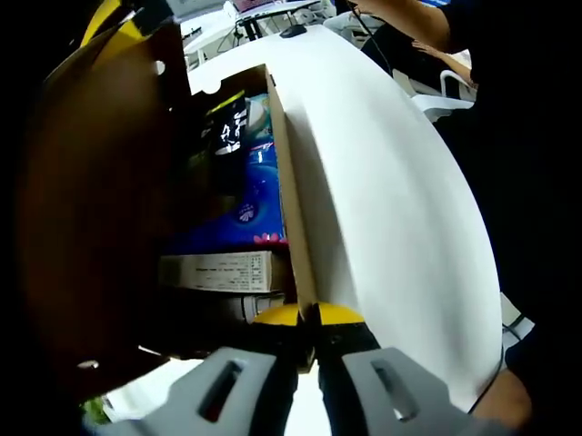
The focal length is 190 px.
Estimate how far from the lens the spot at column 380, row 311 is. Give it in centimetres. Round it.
around 15 centimetres
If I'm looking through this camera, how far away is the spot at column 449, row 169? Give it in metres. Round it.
around 0.18 metres
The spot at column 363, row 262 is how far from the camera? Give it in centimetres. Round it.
around 17 centimetres
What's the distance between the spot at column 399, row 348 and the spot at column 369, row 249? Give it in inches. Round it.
around 4 inches
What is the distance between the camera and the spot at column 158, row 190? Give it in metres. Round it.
around 0.17 metres
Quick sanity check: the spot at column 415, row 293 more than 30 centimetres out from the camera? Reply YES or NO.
NO
